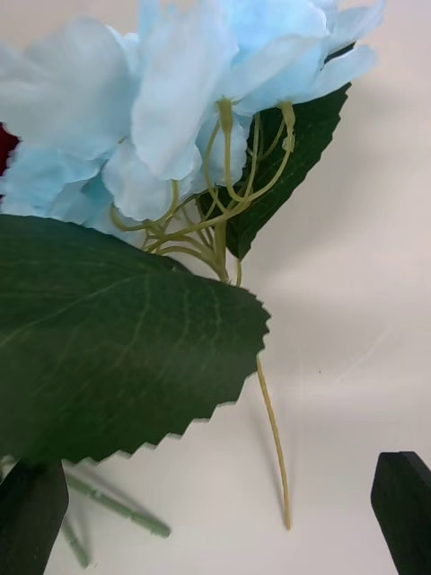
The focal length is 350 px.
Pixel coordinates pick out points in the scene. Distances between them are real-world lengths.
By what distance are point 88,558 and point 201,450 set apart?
12.3 centimetres

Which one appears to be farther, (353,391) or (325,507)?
(325,507)

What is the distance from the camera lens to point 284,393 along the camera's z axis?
0.20 m

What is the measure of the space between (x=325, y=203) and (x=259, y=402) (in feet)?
0.38

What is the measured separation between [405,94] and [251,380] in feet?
0.53

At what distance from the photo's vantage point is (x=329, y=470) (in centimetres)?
21.4

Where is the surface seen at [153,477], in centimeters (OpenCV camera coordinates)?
(-3.6, 12.0, 22.2)

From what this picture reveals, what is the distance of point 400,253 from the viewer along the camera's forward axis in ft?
0.58

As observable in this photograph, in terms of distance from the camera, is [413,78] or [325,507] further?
[325,507]

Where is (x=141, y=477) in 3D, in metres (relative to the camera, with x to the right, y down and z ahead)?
(-0.044, 0.120, 0.223)

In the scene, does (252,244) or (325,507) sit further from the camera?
(325,507)

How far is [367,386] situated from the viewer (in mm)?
198

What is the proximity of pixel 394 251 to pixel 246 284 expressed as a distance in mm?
76

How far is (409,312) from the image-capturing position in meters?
0.18

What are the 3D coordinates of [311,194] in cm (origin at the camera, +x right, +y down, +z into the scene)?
(4.9, -4.6, 17.2)

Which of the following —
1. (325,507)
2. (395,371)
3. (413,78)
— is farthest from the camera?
(325,507)

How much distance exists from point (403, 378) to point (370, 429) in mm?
37

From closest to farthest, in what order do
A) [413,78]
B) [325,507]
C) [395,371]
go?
[413,78] < [395,371] < [325,507]

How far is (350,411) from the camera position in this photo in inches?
7.97

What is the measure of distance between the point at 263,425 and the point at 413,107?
0.18m

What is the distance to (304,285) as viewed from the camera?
184 millimetres

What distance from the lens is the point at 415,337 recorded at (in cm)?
18.9

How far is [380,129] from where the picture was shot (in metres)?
0.16
